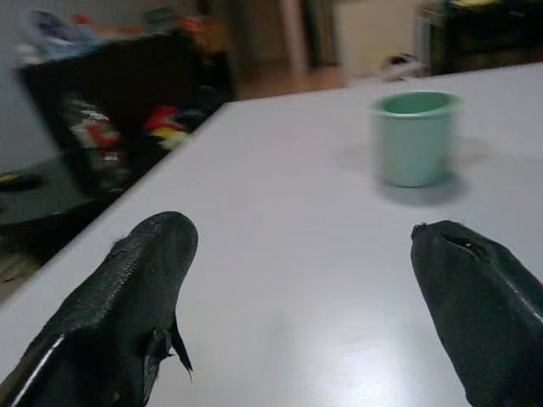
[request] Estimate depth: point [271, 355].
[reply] The depth is 222 mm.
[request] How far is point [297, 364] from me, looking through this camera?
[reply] Its depth is about 213 mm.
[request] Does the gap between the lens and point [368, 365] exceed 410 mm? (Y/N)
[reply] N.
